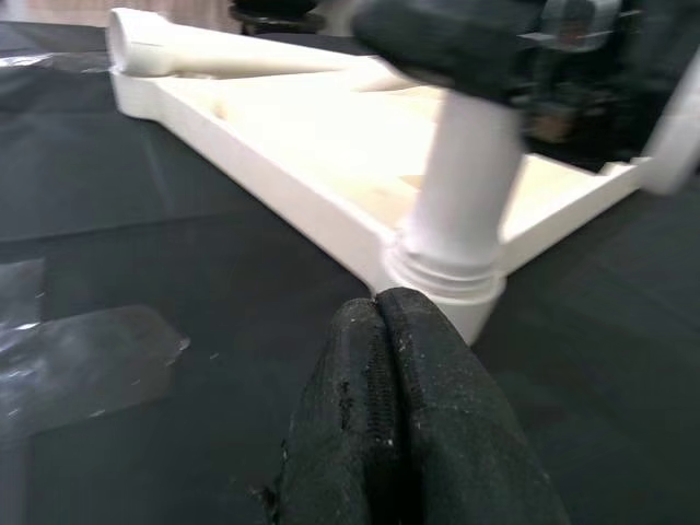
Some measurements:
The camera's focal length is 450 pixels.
Query: Checking: how far is the point at column 544, row 327 from my camera right now? (Unit: centimetres) Answer in JSON.
Result: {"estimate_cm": 23.7}
Query: Work out how far the point at column 441, row 130 is from the camera's viewpoint. (Unit: centimetres) Answer in JSON.
Result: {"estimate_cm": 16.5}
Query: camera to the point at column 605, row 266 distance pls
(Unit: centimetres) Answer in JSON.
Result: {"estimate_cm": 30.3}
Query: The point at column 214, row 105 and the point at column 193, row 302: which of them is farther from the lens? Answer in JSON.
Result: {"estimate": "point at column 214, row 105"}
Query: In the actual world, the point at column 214, row 105 is how far from the point at column 672, row 387? (Unit: centimetres) Answer in JSON.
Result: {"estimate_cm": 37.1}
